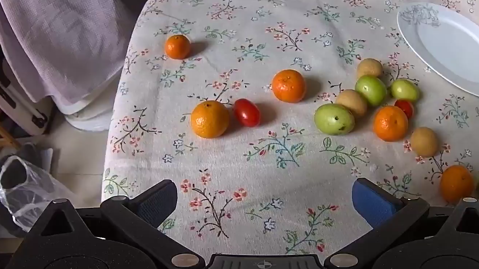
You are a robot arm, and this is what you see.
When the white plate at pixel (449, 42) is moved to the tomato at pixel (247, 113), does it go right or left in the photo?
Answer: left
With the white plate at pixel (449, 42) as the fixed target, is the tomato at pixel (247, 113) moved down or up in the image?
Answer: up
Is the tomato at pixel (247, 113) too wide for a parallel gripper with a 50mm stroke?
Answer: no
